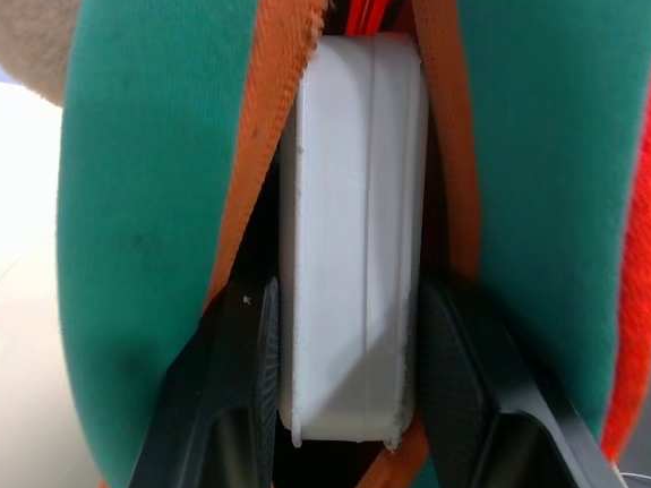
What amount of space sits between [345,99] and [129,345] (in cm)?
5.5

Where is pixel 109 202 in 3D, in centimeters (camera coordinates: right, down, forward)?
(-3.2, -0.6, 6.6)

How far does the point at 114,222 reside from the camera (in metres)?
0.066

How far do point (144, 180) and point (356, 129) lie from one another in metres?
0.037

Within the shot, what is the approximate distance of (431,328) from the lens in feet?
0.257

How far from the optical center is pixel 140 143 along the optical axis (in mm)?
65

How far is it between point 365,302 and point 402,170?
2.5cm

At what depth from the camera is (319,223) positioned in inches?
3.16

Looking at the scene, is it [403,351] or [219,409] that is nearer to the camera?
[219,409]

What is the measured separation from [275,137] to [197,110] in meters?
0.013

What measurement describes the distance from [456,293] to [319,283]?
0.024m

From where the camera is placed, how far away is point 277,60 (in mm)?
68

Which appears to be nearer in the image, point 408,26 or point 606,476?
point 606,476

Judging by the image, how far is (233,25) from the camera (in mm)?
64

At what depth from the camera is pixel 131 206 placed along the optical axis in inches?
2.61

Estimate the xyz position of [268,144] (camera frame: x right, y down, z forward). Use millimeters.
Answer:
(-9, -16, 72)

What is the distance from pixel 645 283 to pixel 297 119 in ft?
0.199

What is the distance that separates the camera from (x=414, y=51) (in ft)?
0.264

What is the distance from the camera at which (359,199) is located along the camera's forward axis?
0.080 metres

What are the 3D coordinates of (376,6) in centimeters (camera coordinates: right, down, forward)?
(0.9, -4.2, 7.9)
